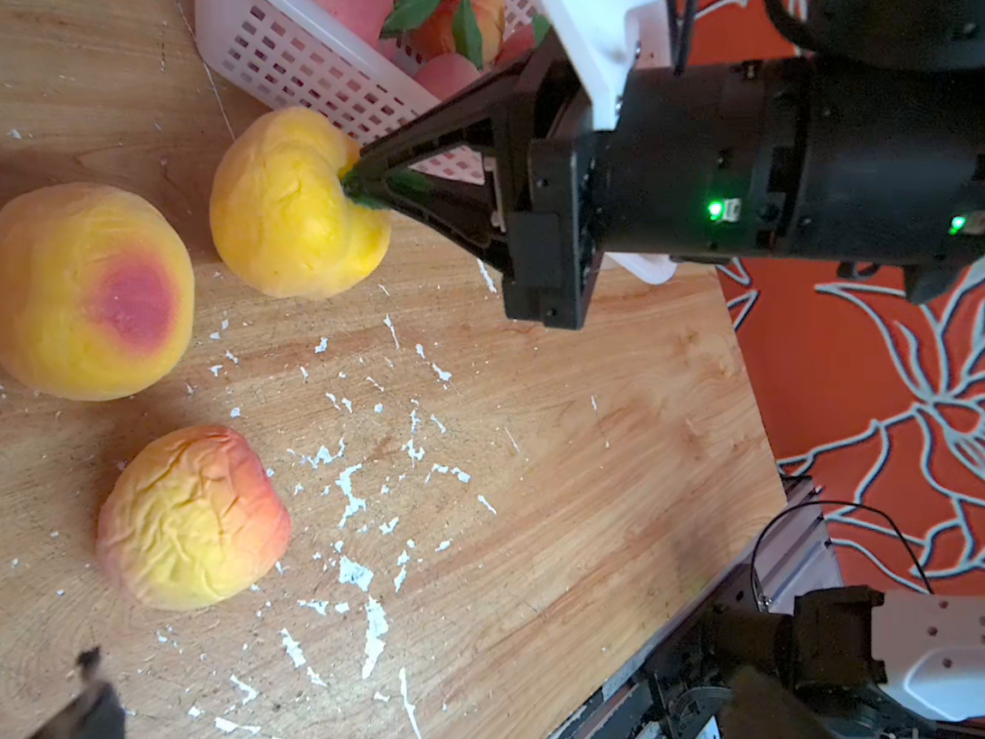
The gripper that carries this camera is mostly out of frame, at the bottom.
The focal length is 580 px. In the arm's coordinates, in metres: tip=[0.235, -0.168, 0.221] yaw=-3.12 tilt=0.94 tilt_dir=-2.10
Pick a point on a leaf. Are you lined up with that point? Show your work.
Leaf: pixel (469, 39)
Where the gripper would land if lowered straight down: (137, 624)
Offset right in the picture ≈ 0.136 m
Offset up in the picture ≈ 0.313 m
Picture right, in the arm's axes = (cos(yaw), sin(yaw)) = (cos(-3.12), sin(-3.12)) = (-1.000, -0.022)
Picture up, in the arm's axes = (-sin(yaw), cos(yaw)) = (0.022, -1.000)
Move = offset right × picture right + offset up × picture up = 0.136 × (-1.000, -0.022) + 0.313 × (0.022, -1.000) = (-0.129, -0.316) m
New position = tip + move = (0.235, -0.168) + (-0.129, -0.316) = (0.106, -0.484) m
Distance to move = √((-0.129)² + (-0.316)²) = 0.341 m
Lined up (within 0.02 m)? 0.341 ≥ 0.02, so no
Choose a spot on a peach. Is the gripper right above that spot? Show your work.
Peach: pixel (195, 520)
Where the gripper would land if lowered straight down: (137, 624)
Offset right in the picture ≈ 0.003 m
Offset up in the picture ≈ 0.037 m
Picture right, in the arm's axes = (cos(yaw), sin(yaw)) = (cos(-3.12), sin(-3.12)) = (-1.000, -0.022)
Picture up, in the arm's axes = (-sin(yaw), cos(yaw)) = (0.022, -1.000)
Move = offset right × picture right + offset up × picture up = 0.003 × (-1.000, -0.022) + 0.037 × (0.022, -1.000) = (-0.002, -0.037) m
New position = tip + move = (0.235, -0.168) + (-0.002, -0.037) = (0.233, -0.205) m
Distance to move = √((-0.002)² + (-0.037)²) = 0.037 m
Lined up (within 0.02 m)? 0.037 ≥ 0.02, so no
